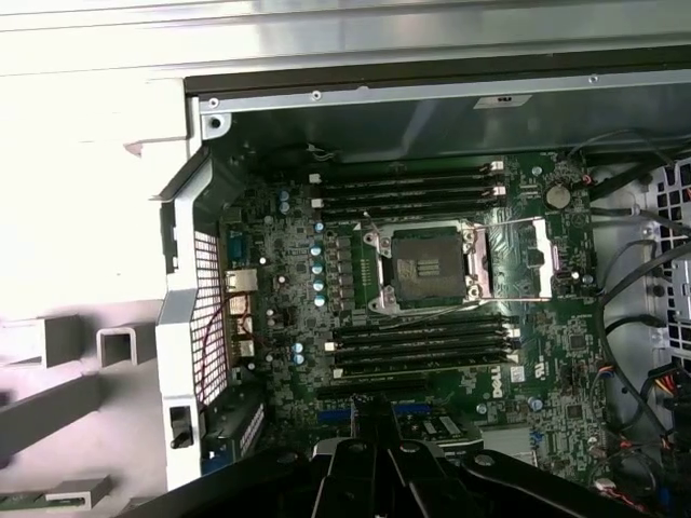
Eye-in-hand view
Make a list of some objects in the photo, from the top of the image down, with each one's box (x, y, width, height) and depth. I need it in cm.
1. green computer motherboard: [220, 153, 384, 329]; 35.3 cm
2. black cable: [591, 207, 100, 29]; 34.0 cm
3. CPU socket: [363, 218, 191, 98]; 35.4 cm
4. black cable: [606, 314, 61, 21]; 36.5 cm
5. gray rectangular bar: [0, 374, 103, 86]; 27.4 cm
6. black cable: [617, 378, 38, 55]; 33.9 cm
7. black cable: [587, 444, 72, 50]; 34.9 cm
8. black cable: [618, 449, 43, 50]; 35.0 cm

